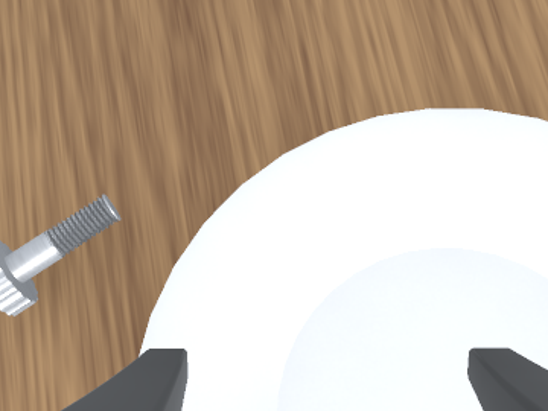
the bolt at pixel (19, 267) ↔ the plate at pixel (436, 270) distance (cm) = 10.0
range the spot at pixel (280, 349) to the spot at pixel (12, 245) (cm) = 7.7
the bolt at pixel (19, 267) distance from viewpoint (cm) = 17.3
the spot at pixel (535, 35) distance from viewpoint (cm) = 19.1
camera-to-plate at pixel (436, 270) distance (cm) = 17.1
